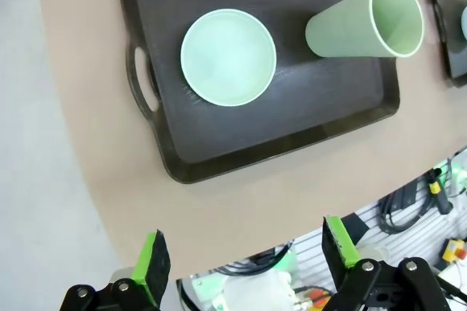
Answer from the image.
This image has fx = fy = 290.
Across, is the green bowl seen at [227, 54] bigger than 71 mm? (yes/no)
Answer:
yes
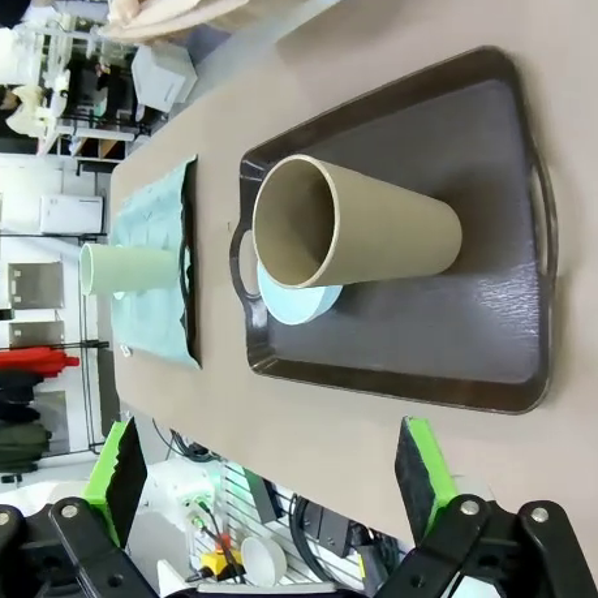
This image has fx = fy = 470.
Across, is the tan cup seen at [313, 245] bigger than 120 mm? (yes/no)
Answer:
no
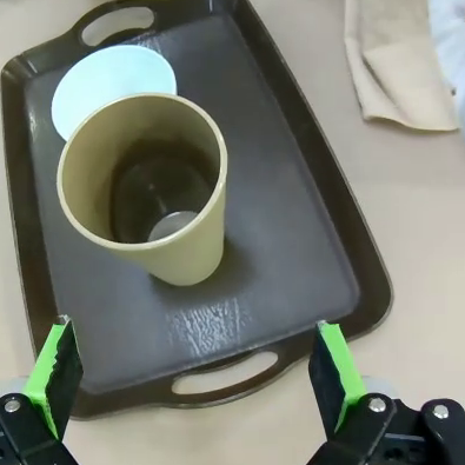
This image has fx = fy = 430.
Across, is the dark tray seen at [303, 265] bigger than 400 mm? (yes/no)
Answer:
no
